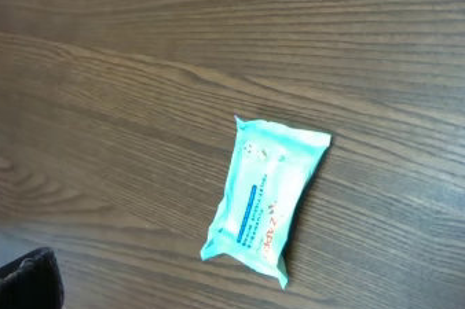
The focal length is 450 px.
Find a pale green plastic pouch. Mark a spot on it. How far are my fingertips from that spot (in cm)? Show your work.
Where the fingertips would meet: at (272, 274), depth ~ 9.5 cm
Pale green plastic pouch: at (279, 151), depth ~ 36.8 cm
Ahead = object depth - fingertip depth = 36.8 - 9.5 = 27.3 cm
Right of the fingertips ~ 0.5 cm
Down from the fingertips ~ -0.1 cm
Straight-line distance = sqrt(ahead**2 + right**2 + down**2) = sqrt(27.3**2 + 0.5**2 + (-0.1)**2) = 27.3 cm
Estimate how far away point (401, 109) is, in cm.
35.8
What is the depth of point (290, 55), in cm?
41.2
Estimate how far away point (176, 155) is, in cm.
44.6
